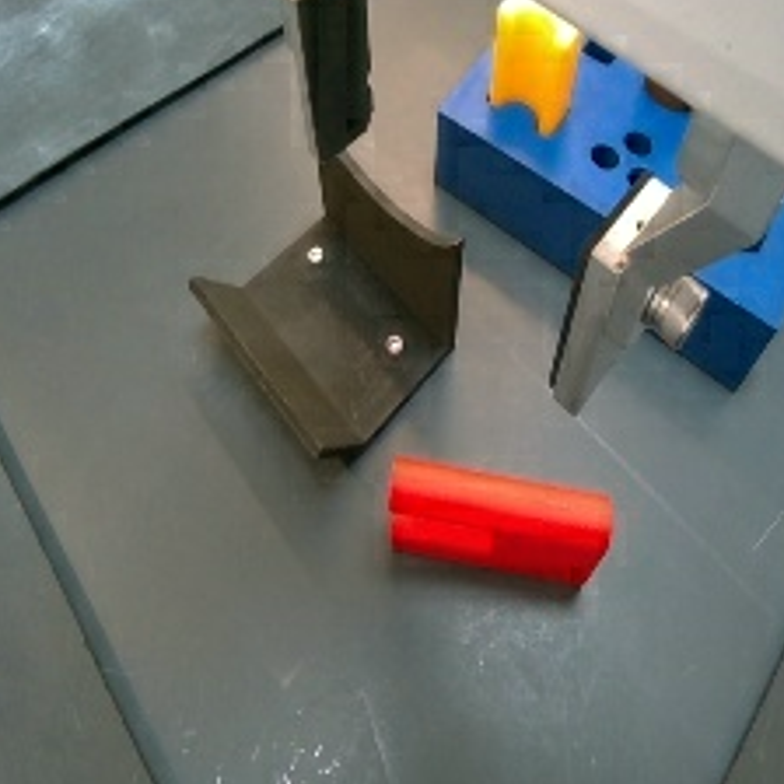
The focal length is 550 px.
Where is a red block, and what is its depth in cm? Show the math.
Location: (446, 512)
Edge pixels: (389, 502), (606, 542)
Apparent size = √((606 - 389)² + (542 - 502)²) = 221 px
Real size ≈ 9.8 cm
Depth = focal length × real size / apparent size = 550 × 9.8 / 221 = 24.4 cm
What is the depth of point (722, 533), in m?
0.294
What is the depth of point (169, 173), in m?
0.408
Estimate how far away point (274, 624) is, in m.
0.270
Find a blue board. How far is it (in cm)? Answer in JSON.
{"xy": [558, 190], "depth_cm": 33.9}
